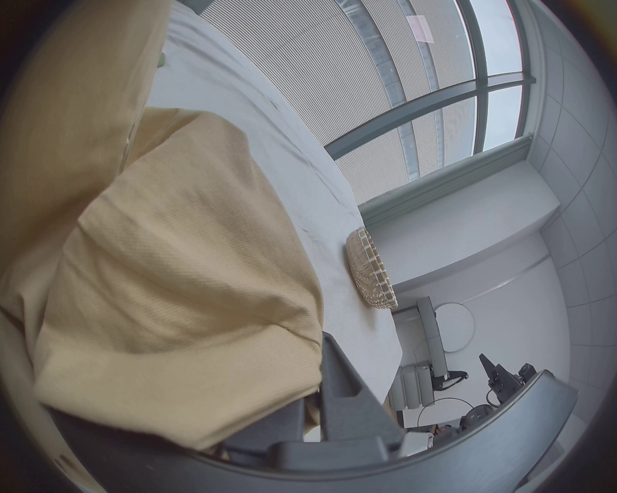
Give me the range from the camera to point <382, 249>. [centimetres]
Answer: around 184.7 cm
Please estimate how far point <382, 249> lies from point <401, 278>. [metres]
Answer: around 0.394 m
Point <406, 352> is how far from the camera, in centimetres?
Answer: around 185.8 cm
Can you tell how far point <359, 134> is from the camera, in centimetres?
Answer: around 111.9 cm
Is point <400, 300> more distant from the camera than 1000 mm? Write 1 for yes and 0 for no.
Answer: 1
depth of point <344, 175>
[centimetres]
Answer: around 142.4 cm
